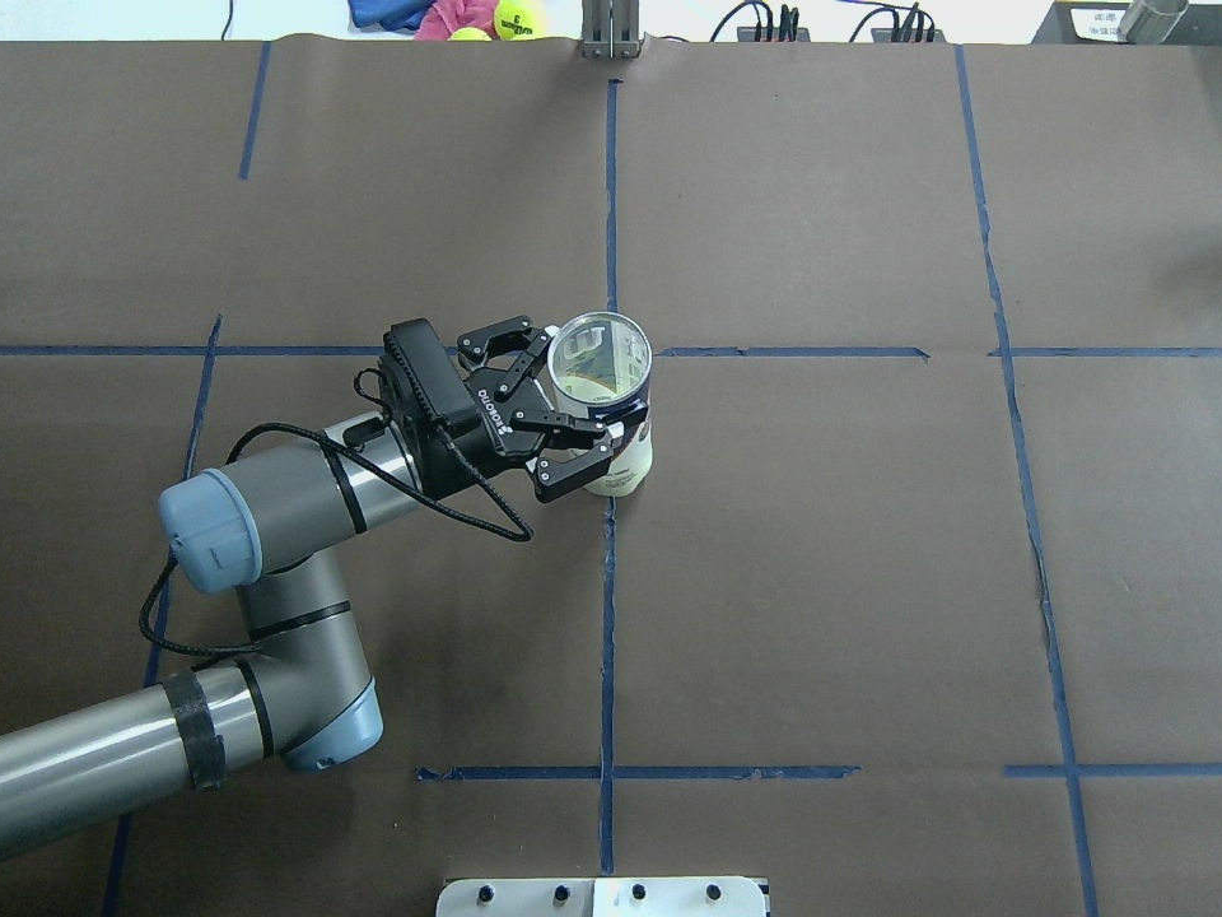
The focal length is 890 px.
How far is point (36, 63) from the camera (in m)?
1.022
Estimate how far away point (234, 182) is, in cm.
96.9
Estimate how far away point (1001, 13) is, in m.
1.203
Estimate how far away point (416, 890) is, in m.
0.721
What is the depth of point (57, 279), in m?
0.927
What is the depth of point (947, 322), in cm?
91.4
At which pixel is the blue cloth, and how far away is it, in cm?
(393, 15), 117.4 cm
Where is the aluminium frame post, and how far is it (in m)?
(609, 27), 0.989 m
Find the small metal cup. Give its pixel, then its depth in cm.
(1143, 21), 107.8 cm
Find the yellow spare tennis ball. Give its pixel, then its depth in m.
(513, 19), 1.120 m
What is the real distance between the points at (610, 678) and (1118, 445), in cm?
53.7
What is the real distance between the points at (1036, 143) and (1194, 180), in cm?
17.6
